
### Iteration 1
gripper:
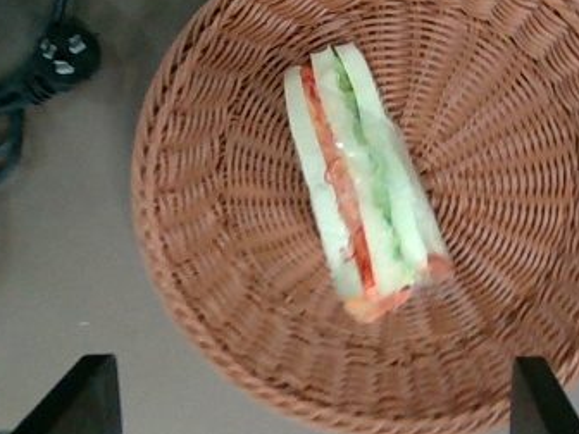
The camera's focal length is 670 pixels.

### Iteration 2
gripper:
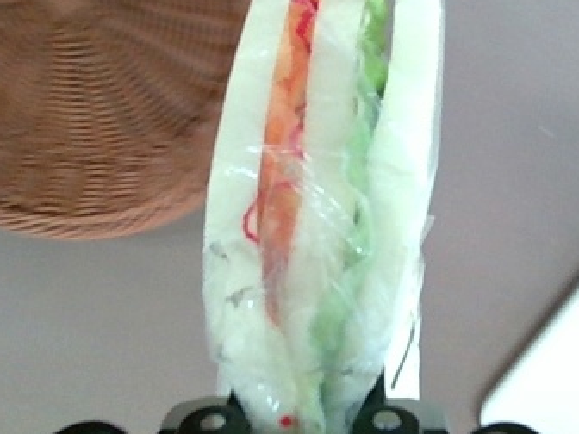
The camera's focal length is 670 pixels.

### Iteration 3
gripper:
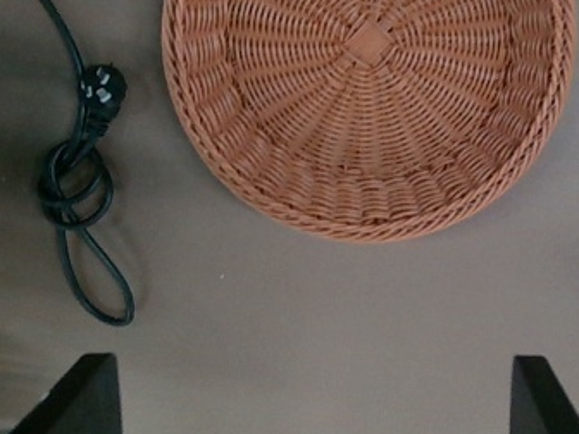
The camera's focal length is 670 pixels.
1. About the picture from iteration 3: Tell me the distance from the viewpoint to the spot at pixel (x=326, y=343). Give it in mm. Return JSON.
{"result_mm": 610}
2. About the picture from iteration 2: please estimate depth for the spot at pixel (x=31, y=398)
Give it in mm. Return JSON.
{"result_mm": 581}
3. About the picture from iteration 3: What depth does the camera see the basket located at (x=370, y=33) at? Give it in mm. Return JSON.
{"result_mm": 500}
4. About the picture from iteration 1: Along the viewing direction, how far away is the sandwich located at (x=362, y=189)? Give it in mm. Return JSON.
{"result_mm": 320}
